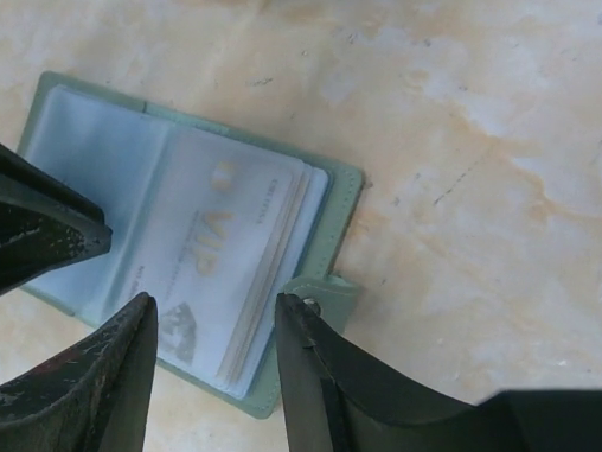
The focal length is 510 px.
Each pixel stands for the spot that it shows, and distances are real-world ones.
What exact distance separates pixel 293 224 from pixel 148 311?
0.270 feet

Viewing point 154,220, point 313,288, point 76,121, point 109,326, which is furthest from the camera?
point 76,121

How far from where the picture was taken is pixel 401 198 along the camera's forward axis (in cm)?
19.9

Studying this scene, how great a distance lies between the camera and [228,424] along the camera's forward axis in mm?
208

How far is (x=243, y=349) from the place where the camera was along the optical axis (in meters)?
0.20

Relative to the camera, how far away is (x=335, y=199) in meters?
0.20

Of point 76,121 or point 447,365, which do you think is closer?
point 447,365

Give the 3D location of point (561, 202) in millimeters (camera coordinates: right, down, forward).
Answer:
(88, -8, 188)

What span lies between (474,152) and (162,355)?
5.66 inches

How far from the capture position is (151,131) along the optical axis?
21.6 centimetres

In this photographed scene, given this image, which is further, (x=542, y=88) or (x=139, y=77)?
(x=139, y=77)

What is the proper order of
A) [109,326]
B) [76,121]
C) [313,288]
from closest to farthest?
[109,326]
[313,288]
[76,121]

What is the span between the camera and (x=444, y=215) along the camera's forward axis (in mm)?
196

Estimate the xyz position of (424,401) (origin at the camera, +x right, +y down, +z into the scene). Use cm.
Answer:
(1.7, 2.4, 7.3)

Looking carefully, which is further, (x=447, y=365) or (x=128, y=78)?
(x=128, y=78)

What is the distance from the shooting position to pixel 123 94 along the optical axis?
0.23 metres

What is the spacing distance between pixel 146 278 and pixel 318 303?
0.07 meters

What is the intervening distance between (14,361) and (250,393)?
0.12 m

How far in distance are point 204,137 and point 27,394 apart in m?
0.15

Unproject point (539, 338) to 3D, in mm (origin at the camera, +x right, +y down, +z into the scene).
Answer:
(81, 39, 186)

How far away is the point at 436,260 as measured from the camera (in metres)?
0.20

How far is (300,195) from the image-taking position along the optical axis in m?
0.20

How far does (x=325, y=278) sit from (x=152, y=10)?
0.14m
